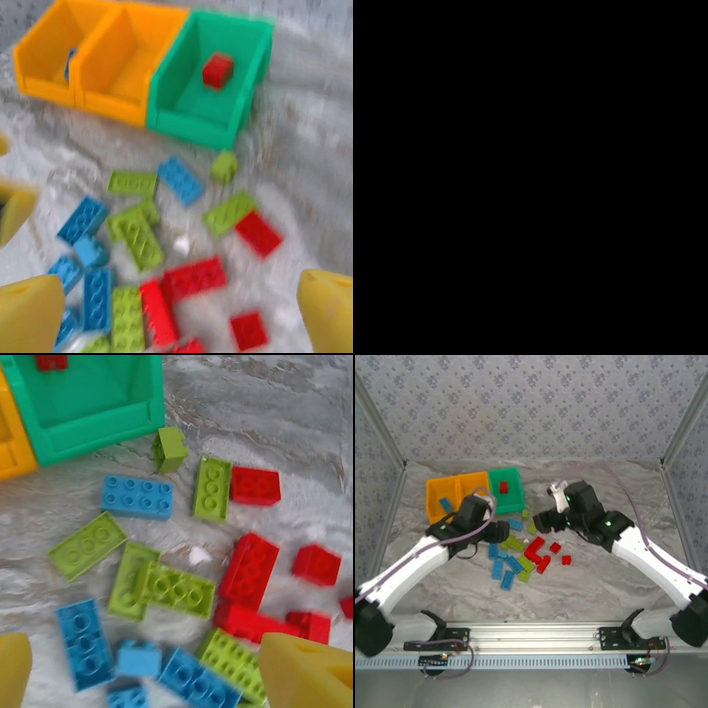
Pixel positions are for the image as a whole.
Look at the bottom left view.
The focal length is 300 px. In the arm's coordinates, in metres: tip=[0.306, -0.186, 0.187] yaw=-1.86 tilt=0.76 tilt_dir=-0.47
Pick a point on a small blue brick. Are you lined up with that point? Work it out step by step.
Small blue brick: pixel (138, 659)
Where the gripper would land, going straight down: (112, 637)
Offset right in the image ≈ 0.018 m
Offset up in the image ≈ -0.015 m
Image right, in the arm's axes = (cos(yaw), sin(yaw)) = (cos(-1.86), sin(-1.86)) = (-0.285, -0.958)
Image up, in the arm's axes = (-sin(yaw), cos(yaw)) = (0.958, -0.285)
Move = offset right · image right + offset up · image up = 0.018 · (-0.285, -0.958) + (-0.015) · (0.958, -0.285) = (-0.019, -0.013) m
Target = tip + move = (0.306, -0.186) + (-0.019, -0.013) = (0.287, -0.199) m
Length of the move = √((-0.019)² + (-0.013)²) = 0.023 m
Lined up (within 0.02 m)? 0.023 ≥ 0.02, so no
